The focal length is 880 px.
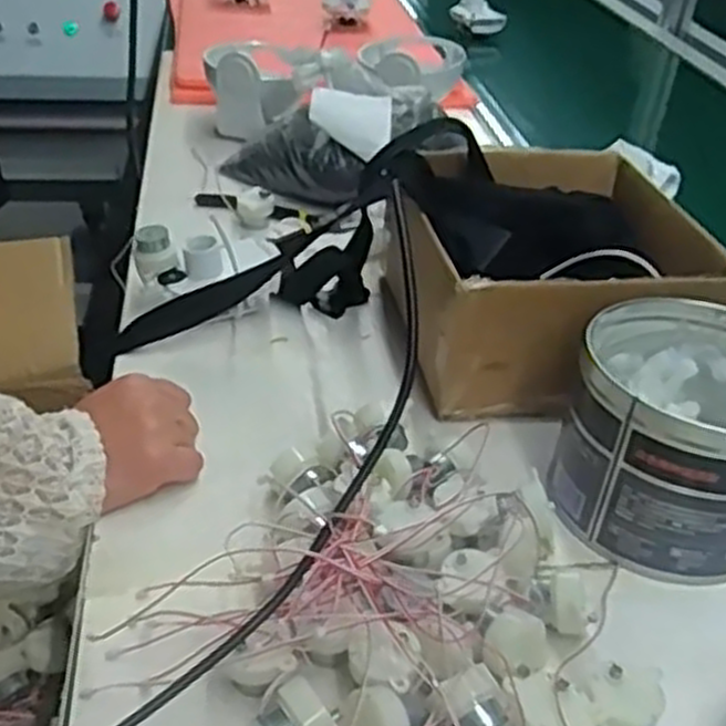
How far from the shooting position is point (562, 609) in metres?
0.43

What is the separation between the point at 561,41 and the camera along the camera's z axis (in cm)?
254.1

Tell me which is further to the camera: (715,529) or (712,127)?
(712,127)

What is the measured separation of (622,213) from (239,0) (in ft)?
2.89

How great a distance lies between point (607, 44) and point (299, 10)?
4.557 ft

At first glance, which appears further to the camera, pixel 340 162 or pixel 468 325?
pixel 340 162

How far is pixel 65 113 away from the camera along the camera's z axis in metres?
1.50

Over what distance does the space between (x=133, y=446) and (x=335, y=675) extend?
0.17m

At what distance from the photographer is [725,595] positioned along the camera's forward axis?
470 millimetres

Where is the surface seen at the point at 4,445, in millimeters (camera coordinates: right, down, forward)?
(-175, 40, 425)

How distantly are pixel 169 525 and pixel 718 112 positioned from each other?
4.997ft

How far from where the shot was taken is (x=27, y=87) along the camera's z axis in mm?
1477

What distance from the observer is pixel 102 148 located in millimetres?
1589

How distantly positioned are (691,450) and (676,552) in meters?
0.06

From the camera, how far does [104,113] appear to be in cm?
149.7

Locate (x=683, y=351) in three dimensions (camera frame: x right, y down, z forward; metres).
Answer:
(0.193, -0.007, 0.540)

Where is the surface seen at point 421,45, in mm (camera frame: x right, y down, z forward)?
(68, -371, 1044)

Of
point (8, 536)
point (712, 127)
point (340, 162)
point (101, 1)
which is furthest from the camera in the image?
point (712, 127)

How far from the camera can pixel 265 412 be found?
0.56m

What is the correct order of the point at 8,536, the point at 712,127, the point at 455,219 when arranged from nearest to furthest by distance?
the point at 8,536
the point at 455,219
the point at 712,127

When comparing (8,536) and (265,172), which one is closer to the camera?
(8,536)

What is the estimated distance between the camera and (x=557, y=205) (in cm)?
66.0

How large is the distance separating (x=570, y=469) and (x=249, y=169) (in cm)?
47.8
